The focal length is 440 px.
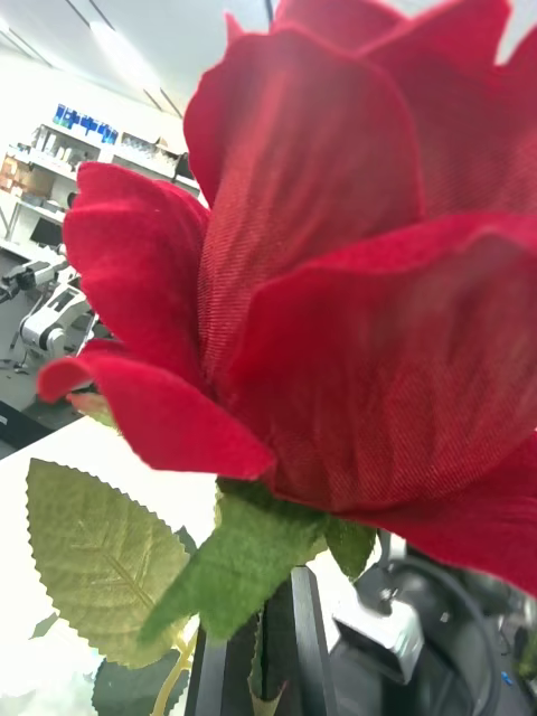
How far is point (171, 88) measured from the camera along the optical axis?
510.2 cm

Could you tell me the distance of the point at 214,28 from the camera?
363.7 centimetres

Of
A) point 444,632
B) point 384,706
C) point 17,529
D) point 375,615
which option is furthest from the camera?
point 17,529

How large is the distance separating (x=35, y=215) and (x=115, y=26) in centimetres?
283.9

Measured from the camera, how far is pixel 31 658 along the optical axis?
438 mm

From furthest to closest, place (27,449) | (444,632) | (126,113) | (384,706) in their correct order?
(126,113), (27,449), (444,632), (384,706)

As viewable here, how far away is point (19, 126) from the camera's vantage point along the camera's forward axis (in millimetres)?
5720

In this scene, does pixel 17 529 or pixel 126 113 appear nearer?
pixel 17 529

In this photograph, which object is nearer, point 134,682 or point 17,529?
point 134,682

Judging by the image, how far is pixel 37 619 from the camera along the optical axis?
18.86 inches

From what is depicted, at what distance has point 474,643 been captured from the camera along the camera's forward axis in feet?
0.915

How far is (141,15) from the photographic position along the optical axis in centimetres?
384.6

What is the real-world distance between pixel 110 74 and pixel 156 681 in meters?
6.389

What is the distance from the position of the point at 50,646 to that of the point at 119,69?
6089mm

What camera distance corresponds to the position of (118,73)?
5154 mm

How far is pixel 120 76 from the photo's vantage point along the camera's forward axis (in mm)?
5229

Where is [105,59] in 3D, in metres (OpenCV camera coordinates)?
(-1.828, -3.413, 4.950)

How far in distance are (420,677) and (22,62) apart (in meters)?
7.448

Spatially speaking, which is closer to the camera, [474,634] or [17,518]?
[474,634]

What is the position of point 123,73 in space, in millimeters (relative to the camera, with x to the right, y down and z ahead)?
(-1673, -3358, 5103)

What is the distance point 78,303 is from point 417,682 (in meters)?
2.156

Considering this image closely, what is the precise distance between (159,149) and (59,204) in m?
1.579

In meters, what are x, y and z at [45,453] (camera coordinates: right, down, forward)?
(-0.395, 0.171, 0.780)
